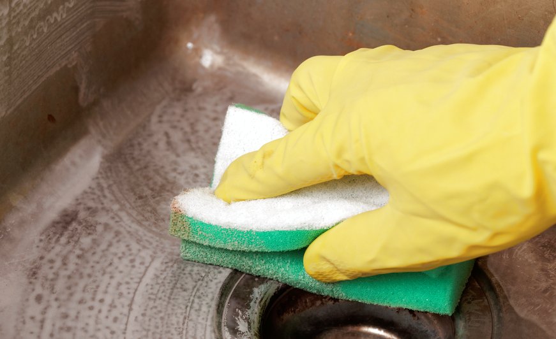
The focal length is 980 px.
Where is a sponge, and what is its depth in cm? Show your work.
Location: (295, 229)
Endpoints: (185, 191), (458, 298)
Apparent size = sqrt((458 - 185)^2 + (298 - 191)^2) = 293 px
Physical size: about 11.0 cm
Distance = focal length * physical size / apparent size = 980 * 11.0 / 293 = 36.8 cm
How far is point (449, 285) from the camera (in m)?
0.365
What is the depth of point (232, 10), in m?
0.481
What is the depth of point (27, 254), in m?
0.401
